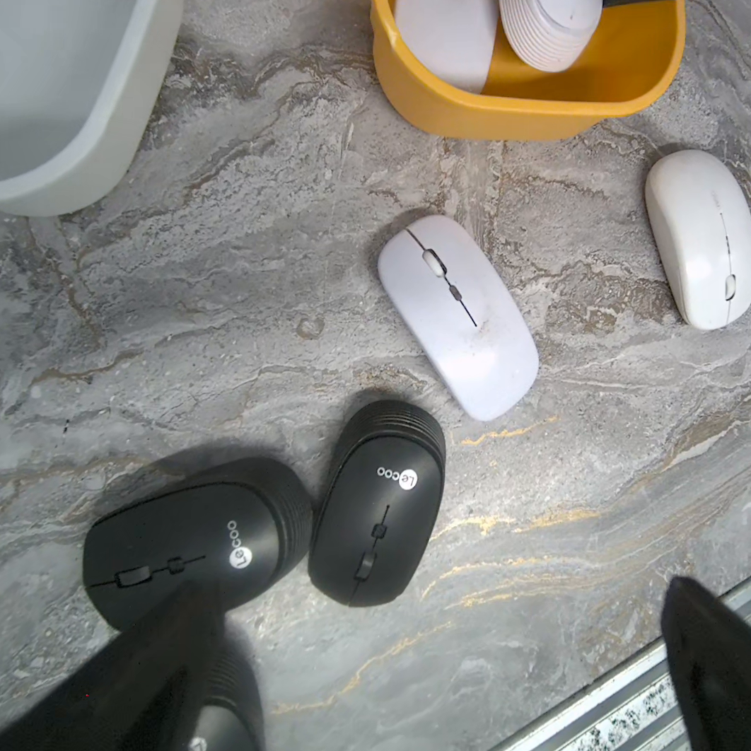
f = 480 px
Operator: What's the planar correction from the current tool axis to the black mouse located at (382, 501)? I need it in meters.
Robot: left by 0.029 m, then down by 0.078 m
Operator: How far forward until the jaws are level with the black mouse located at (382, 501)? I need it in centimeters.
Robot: 11.0 cm
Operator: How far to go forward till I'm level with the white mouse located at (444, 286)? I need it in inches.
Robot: 6.8 in
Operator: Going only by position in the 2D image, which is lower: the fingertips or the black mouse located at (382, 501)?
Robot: the fingertips
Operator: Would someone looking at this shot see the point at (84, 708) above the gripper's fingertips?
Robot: no
